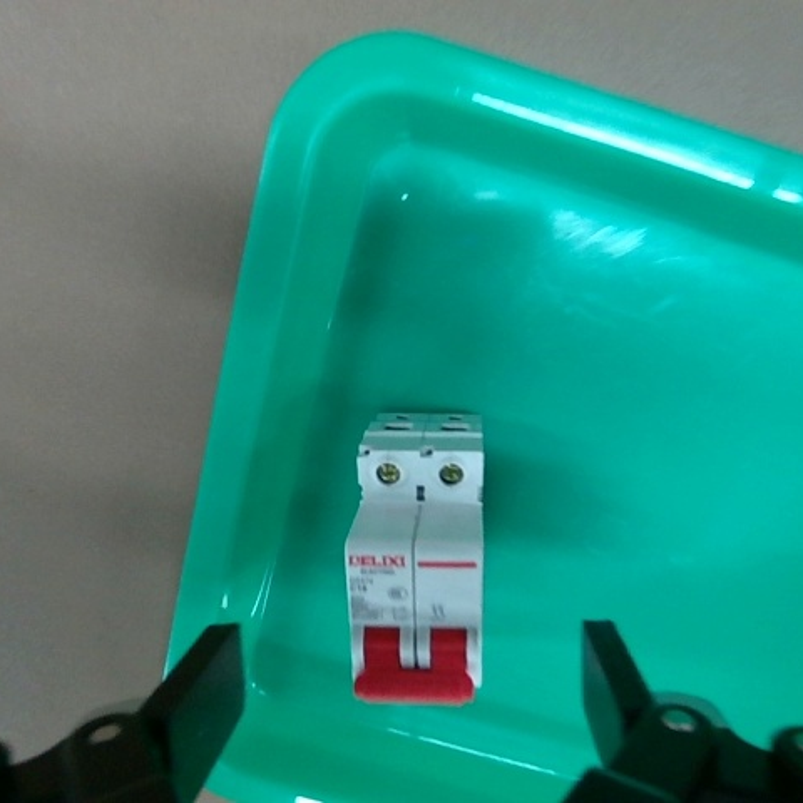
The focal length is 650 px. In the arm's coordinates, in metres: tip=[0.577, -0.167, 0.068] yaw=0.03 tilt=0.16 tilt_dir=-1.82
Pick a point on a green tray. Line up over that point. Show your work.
Green tray: at (666, 419)
Where the gripper would land: (414, 621)
Gap right in the picture ~ 0.081 m
Gap up in the picture ~ 0.037 m
Picture right, in the arm's axes = (cos(yaw), sin(yaw)) = (cos(0.03), sin(0.03)) = (1.000, 0.030)
Picture up, in the arm's axes = (-sin(yaw), cos(yaw)) = (-0.030, 1.000)
Move = gap right * picture right + gap up * picture up = 0.081 * (1.000, 0.030) + 0.037 * (-0.030, 1.000) = (0.080, 0.039) m
Goal = tip + move = (0.577, -0.167) + (0.080, 0.039) = (0.657, -0.128) m
Length of the move = sqrt(0.080**2 + 0.039**2) = 0.089 m
Lined up before moving (within 0.02 m)? 0.089 >= 0.02, so no
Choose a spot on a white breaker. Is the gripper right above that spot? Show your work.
White breaker: at (419, 552)
Where the gripper would land: (414, 621)
Gap right in the picture ~ 0.003 m
Gap up in the picture ~ 0.019 m
Picture right, in the arm's axes = (cos(yaw), sin(yaw)) = (cos(0.03), sin(0.03)) = (1.000, 0.030)
Picture up, in the arm's axes = (-sin(yaw), cos(yaw)) = (-0.030, 1.000)
Move = gap right * picture right + gap up * picture up = 0.003 * (1.000, 0.030) + 0.019 * (-0.030, 1.000) = (0.002, 0.019) m
Goal = tip + move = (0.577, -0.167) + (0.002, 0.019) = (0.579, -0.148) m
Length of the move = sqrt(0.002**2 + 0.019**2) = 0.019 m
Lined up (within 0.02 m)? 0.019 < 0.02, so yes
